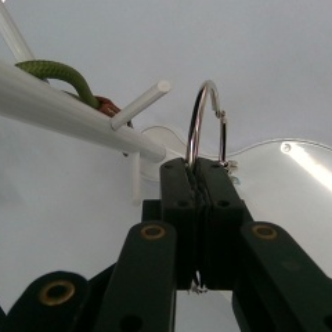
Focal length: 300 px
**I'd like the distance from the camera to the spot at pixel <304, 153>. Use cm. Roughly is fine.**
28 cm

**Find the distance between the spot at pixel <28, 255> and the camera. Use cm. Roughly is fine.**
36 cm

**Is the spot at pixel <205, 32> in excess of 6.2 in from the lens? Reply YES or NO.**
YES

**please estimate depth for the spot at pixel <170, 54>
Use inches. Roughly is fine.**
13 in

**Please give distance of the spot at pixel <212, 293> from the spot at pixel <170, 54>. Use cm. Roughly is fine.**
25 cm

